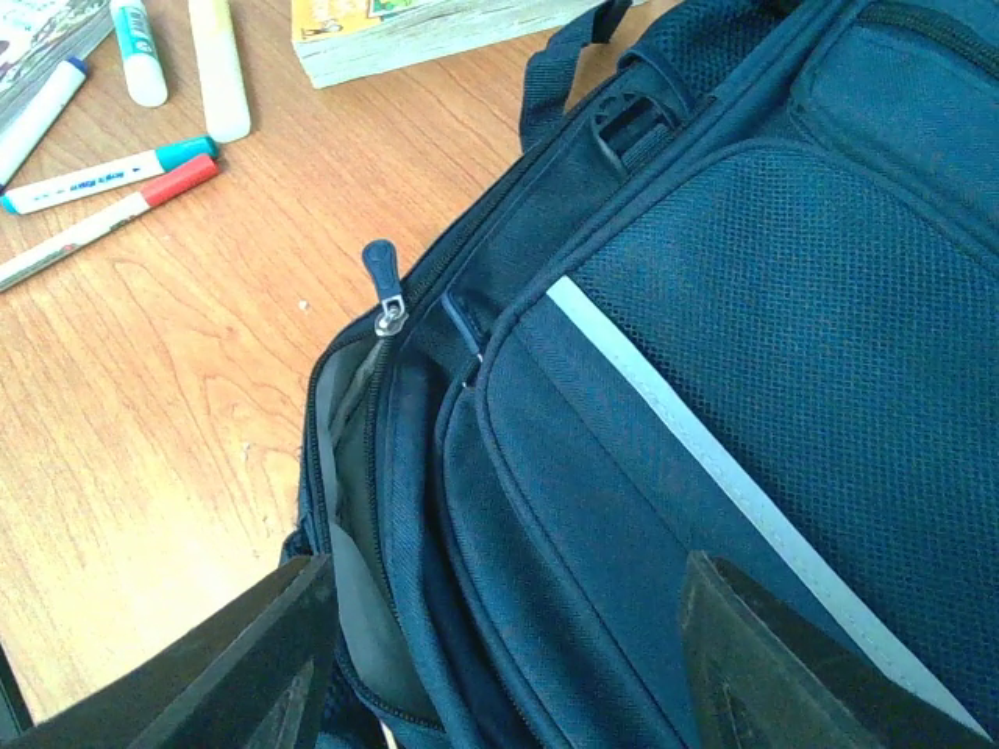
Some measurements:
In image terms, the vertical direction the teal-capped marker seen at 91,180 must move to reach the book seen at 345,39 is up.
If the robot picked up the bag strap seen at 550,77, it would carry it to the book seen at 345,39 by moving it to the left in the frame.
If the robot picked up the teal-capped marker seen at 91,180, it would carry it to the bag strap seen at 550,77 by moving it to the right in the frame.
